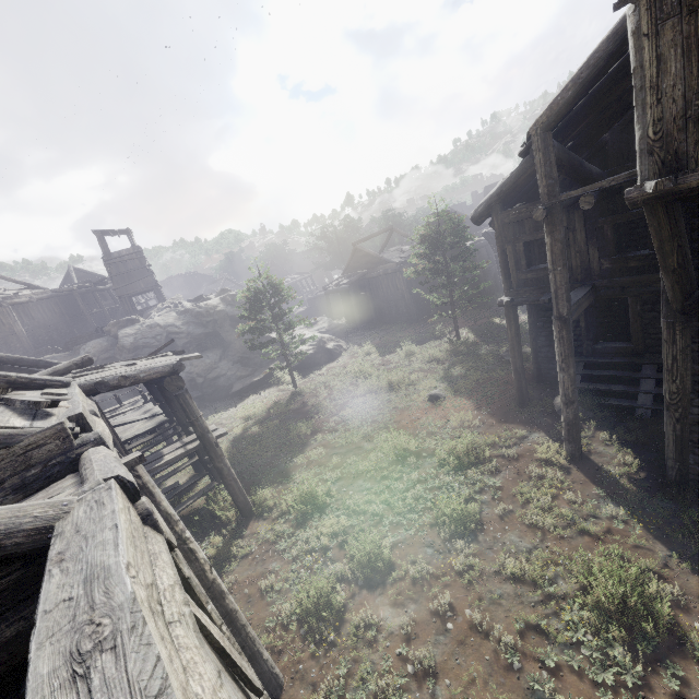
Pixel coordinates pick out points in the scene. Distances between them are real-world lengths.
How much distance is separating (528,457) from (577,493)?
1.88 metres

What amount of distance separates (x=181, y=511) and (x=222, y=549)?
3723 mm

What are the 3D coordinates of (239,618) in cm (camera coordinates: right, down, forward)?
(-188, 462, 600)

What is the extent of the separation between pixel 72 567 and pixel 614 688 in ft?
24.5

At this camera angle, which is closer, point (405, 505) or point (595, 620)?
point (595, 620)

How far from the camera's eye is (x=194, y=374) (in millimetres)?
23938

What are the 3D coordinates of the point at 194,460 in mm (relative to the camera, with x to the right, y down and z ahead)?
(-5828, 4180, 13180)

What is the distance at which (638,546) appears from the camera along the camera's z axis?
724 cm

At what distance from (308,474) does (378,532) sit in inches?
166

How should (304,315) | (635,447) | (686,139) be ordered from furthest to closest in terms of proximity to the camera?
(304,315), (635,447), (686,139)

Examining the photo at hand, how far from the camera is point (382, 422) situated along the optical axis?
50.6 ft

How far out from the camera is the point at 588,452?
10.4 metres

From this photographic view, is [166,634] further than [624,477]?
No

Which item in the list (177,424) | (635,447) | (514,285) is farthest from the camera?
(177,424)

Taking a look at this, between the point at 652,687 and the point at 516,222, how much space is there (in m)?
11.0

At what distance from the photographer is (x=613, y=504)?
27.8 ft

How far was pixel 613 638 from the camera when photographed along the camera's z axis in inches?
229

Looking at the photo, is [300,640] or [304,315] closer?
[300,640]

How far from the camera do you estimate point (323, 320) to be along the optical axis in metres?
34.2

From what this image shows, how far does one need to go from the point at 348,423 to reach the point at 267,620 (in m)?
8.91

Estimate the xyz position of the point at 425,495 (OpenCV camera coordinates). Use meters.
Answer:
(2.27, 4.35, 10.44)

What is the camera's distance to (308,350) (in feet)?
84.7

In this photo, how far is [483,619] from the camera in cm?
665
